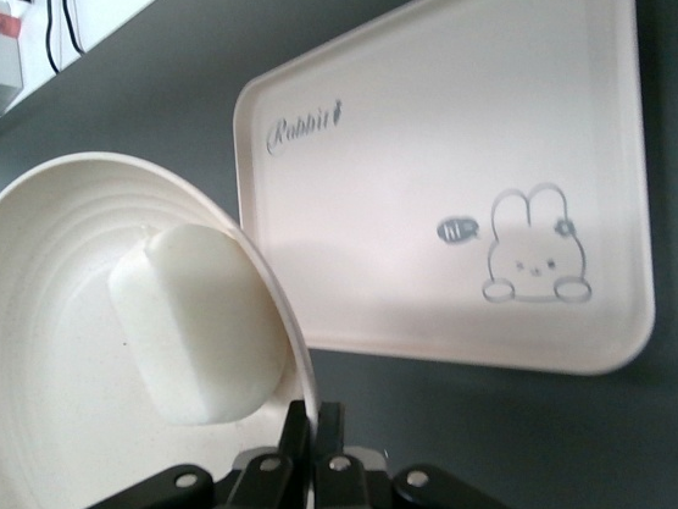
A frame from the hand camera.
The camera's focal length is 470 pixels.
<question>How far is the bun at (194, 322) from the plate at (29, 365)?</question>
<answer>12.3 cm</answer>
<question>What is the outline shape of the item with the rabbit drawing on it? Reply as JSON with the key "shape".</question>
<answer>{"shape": "rectangle with rounded corners"}</answer>
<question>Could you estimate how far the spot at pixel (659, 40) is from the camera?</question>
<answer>22.3 cm</answer>
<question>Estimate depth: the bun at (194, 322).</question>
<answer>15.9 cm</answer>
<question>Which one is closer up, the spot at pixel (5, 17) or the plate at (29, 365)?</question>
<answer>the plate at (29, 365)</answer>
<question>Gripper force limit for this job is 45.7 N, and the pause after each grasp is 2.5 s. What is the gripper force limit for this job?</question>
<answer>The gripper force limit is 45.7 N.</answer>
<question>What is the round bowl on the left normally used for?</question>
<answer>Holding or serving food</answer>
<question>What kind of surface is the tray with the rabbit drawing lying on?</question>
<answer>It is lying on a plain dark grey surface.</answer>
